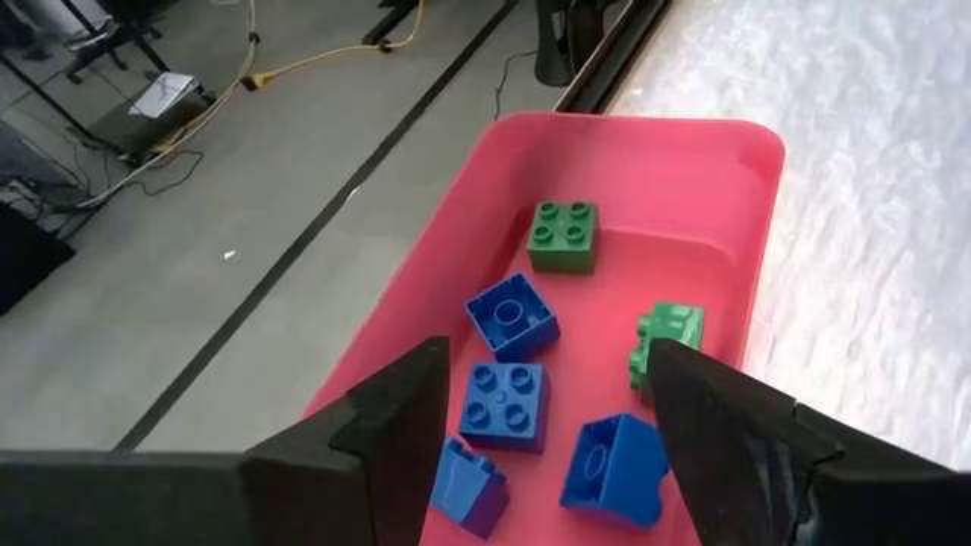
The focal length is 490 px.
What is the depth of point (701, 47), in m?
0.345
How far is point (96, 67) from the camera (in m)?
3.177
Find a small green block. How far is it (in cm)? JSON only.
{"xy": [562, 247], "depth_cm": 24.2}
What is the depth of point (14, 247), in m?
1.918
